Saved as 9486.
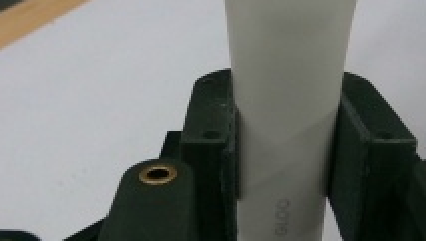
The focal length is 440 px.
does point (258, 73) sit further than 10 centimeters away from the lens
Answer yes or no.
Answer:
No.
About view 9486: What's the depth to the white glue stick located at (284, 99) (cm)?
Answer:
8.7 centimeters.
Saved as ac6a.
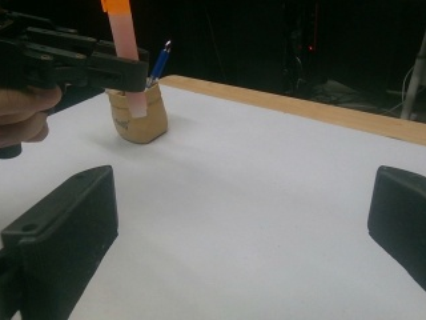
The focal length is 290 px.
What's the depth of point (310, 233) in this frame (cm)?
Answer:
26.0 centimeters.
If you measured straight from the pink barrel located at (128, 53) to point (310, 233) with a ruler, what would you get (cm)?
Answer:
21.4 centimeters.
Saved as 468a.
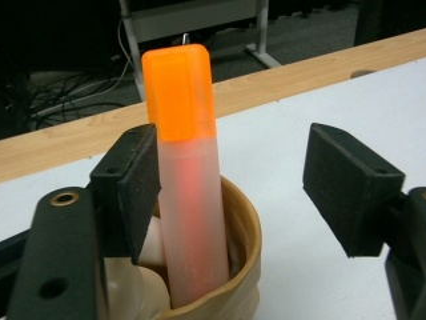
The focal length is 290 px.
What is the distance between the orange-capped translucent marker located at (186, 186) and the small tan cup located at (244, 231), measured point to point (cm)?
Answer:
3.7 centimeters.
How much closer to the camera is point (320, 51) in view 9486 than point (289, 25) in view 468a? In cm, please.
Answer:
203.7 centimeters.
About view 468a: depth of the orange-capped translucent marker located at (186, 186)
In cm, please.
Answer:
11.1 centimeters.
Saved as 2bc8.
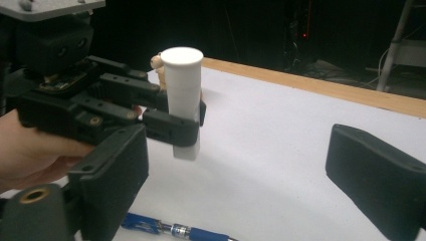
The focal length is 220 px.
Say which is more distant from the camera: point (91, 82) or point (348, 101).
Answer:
Point (348, 101).
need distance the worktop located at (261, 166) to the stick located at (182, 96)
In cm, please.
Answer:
18.1 centimeters.
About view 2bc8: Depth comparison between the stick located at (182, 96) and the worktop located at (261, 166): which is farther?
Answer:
The worktop.
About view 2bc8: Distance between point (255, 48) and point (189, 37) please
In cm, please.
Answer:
60.7 centimeters.
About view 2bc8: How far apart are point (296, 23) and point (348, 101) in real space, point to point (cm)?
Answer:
174.0 centimeters.
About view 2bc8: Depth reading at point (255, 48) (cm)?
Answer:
165.6 centimeters.
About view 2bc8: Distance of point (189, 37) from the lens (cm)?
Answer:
126.6 centimeters.
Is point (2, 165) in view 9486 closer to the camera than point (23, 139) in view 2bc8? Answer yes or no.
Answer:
No.
